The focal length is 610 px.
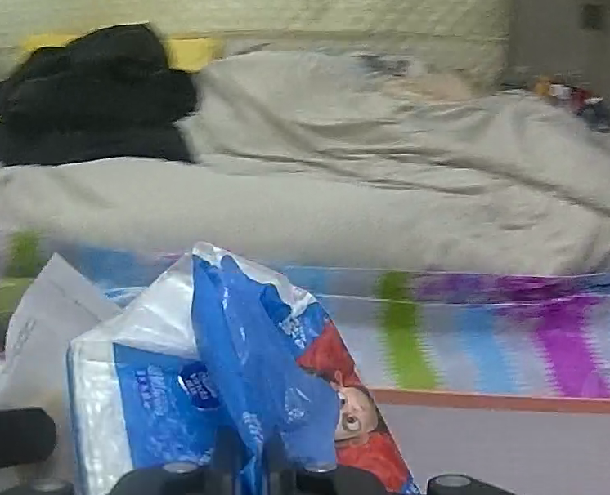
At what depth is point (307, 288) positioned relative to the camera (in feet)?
2.315

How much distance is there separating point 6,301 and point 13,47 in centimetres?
147.1

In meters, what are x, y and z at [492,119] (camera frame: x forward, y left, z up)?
(1.170, -0.381, 0.260)

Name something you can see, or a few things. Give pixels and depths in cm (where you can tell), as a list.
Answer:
- pink open box (558, 452): 43.8 cm
- grey duvet (313, 190): 80.5 cm
- tissue pack (223, 394)
- pouch (43, 321)

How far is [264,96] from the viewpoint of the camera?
1102mm

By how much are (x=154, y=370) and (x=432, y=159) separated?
89.1 centimetres

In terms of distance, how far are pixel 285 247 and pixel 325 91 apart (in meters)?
0.502

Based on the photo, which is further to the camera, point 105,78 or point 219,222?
point 105,78

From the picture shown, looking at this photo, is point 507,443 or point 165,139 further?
point 165,139

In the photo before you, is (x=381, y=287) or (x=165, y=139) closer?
(x=381, y=287)

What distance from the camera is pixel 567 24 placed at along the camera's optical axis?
1.892m

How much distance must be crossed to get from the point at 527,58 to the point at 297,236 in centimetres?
156.4

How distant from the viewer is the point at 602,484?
1.464 feet

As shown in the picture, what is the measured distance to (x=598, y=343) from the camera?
0.666 m

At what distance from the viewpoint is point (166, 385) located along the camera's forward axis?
0.150 m

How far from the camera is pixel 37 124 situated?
1.033 m

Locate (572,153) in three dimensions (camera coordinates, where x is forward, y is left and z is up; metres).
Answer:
(1.072, -0.512, 0.185)

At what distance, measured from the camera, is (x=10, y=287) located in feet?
2.186
